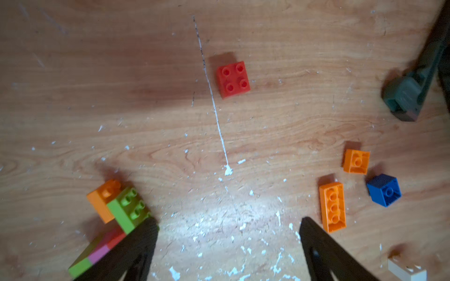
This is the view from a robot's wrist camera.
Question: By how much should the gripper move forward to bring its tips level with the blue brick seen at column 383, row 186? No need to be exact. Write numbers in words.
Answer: One hundred ten millimetres

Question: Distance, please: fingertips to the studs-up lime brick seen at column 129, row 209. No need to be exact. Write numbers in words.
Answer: One hundred twenty-four millimetres

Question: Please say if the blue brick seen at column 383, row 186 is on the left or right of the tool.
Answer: Right

